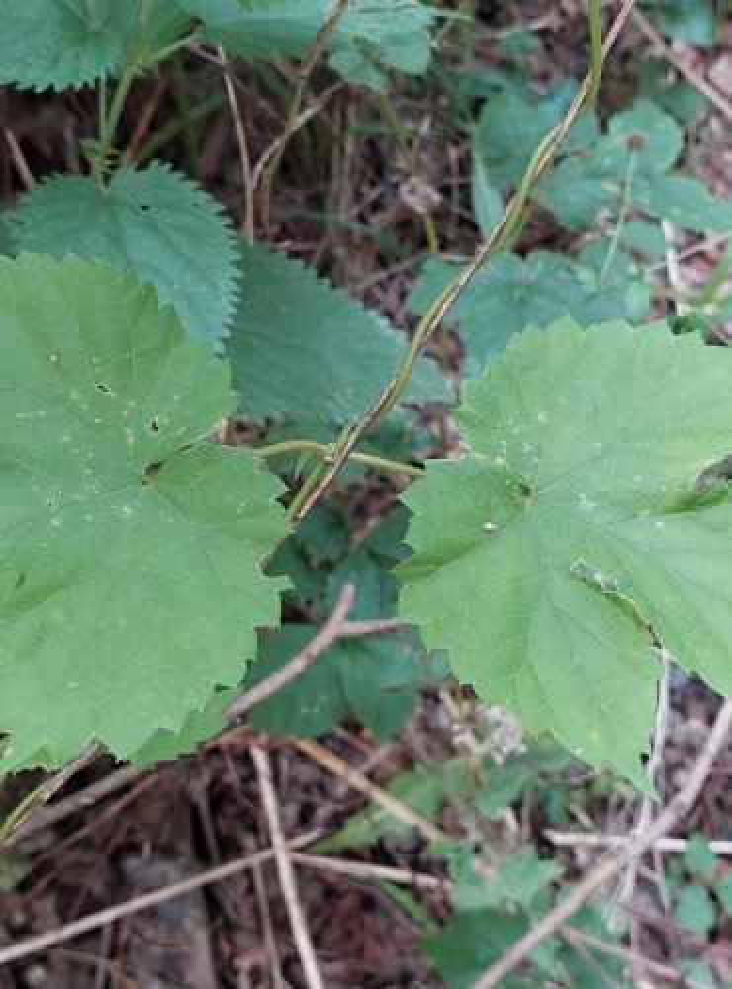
Input: Kindly provide the distance between the brown stick at (242, 153) and pixel (66, 643).
Output: ~25.2 cm
Input: Kindly provide the distance between the green leaf at (519, 299) and the thin dry stalk at (645, 800).
Output: ~25.3 cm
Input: Kindly provide the distance between pixel (175, 819) and pixel (523, 465).
Output: ~27.1 cm
Input: Need depth of the green leaf at (519, 299) from the camera.
Output: ~63.6 cm
Input: please estimate depth for the thin dry stalk at (645, 800)
Output: ~75.0 cm
